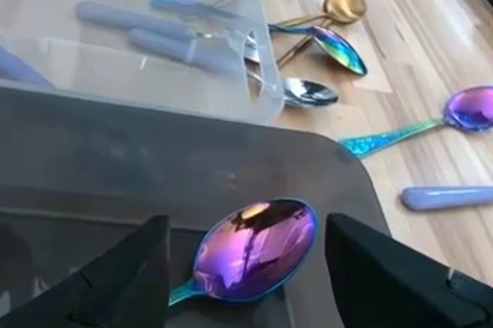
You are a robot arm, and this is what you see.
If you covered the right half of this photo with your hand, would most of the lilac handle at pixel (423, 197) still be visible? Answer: no
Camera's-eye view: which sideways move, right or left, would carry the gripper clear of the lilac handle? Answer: left
